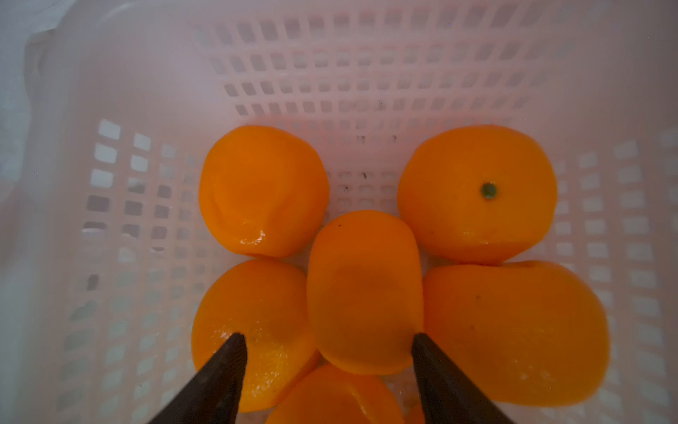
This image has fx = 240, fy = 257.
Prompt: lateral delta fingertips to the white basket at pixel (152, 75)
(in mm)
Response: 87mm to the left, roughly.

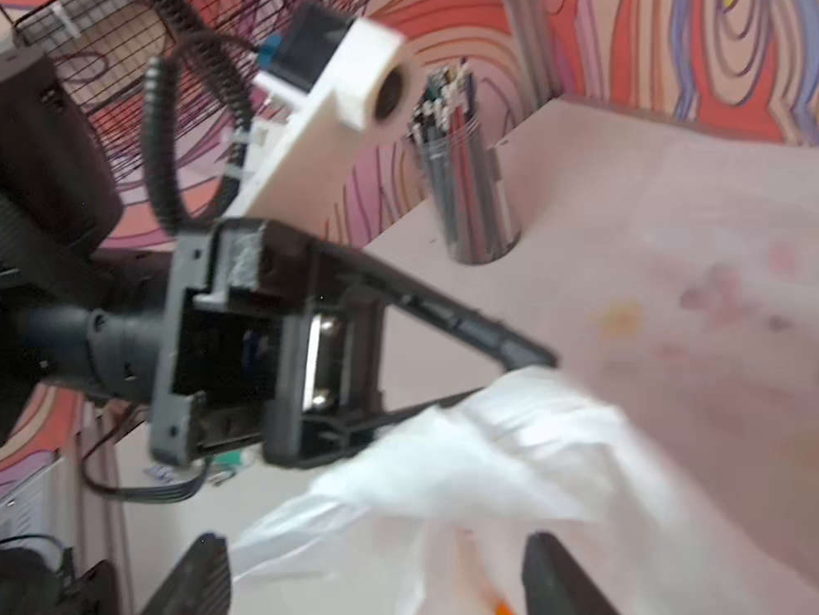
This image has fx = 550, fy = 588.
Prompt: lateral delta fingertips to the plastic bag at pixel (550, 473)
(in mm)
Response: 40mm to the right, roughly.

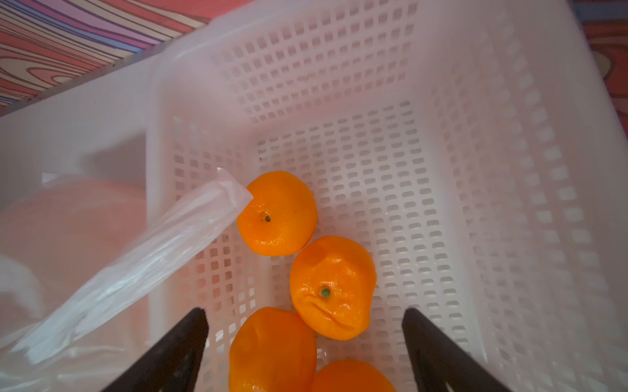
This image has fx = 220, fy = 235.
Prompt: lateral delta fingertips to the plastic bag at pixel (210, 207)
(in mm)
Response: 50mm to the left, roughly.

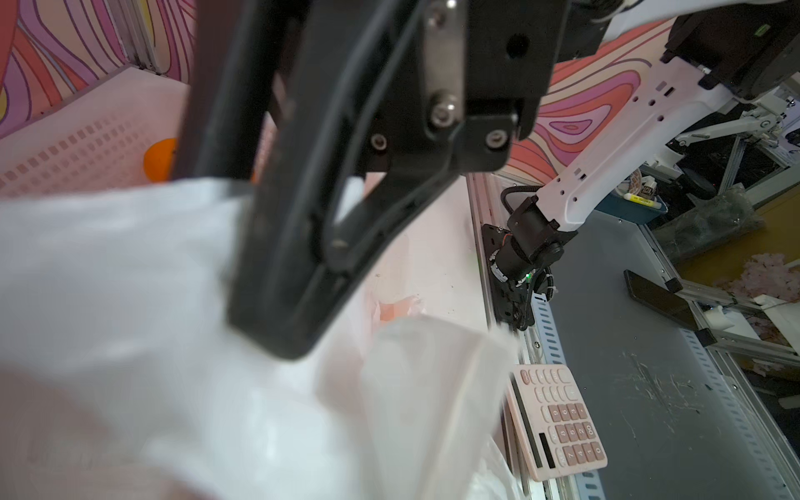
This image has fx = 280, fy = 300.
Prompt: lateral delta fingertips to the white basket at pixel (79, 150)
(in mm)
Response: 356mm to the left, roughly.

